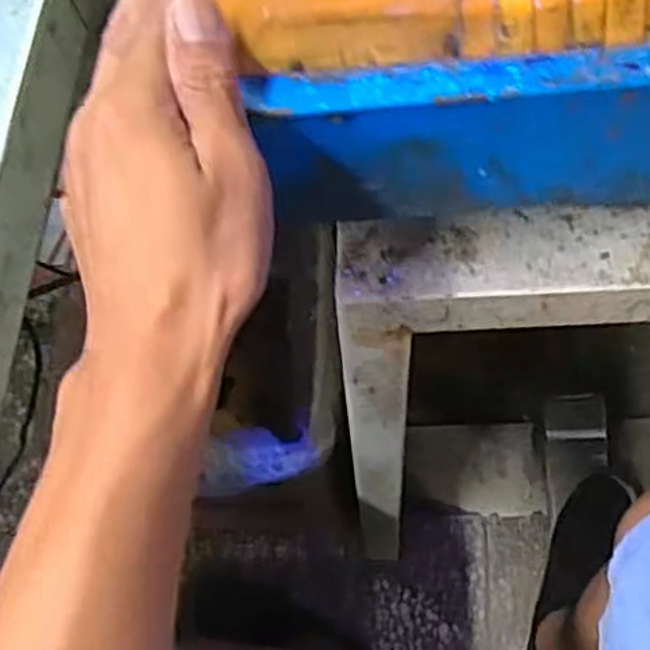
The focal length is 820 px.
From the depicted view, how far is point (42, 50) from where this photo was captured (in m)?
0.475

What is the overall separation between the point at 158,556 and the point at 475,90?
0.196 metres

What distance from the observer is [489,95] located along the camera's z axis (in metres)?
0.292

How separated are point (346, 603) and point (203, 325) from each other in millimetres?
799

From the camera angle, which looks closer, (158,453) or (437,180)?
(158,453)

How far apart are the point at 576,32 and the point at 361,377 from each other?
26.3cm

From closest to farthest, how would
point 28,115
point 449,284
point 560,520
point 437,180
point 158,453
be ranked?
point 158,453 → point 437,180 → point 449,284 → point 28,115 → point 560,520

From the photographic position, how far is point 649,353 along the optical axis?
3.453 ft

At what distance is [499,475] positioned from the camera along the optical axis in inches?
39.87

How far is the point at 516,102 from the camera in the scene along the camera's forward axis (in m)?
0.299

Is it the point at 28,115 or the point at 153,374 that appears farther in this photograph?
the point at 28,115

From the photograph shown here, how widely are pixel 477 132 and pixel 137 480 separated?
18.2cm

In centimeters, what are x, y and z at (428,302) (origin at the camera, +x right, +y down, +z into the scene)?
(5.4, -1.1, 41.4)

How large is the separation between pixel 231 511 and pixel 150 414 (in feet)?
2.673

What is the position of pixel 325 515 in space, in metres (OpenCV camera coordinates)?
(0.003, 0.241, 1.032)

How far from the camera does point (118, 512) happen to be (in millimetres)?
266

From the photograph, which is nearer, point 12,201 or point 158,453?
point 158,453

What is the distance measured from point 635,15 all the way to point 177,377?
0.204 meters

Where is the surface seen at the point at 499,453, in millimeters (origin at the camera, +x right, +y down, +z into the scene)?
(223, 164, 1018)

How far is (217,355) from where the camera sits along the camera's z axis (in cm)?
28.9

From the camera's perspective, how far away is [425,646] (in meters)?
0.965

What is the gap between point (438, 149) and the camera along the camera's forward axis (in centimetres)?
33.1

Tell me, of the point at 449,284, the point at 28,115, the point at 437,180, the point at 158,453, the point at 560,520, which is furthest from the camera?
the point at 560,520
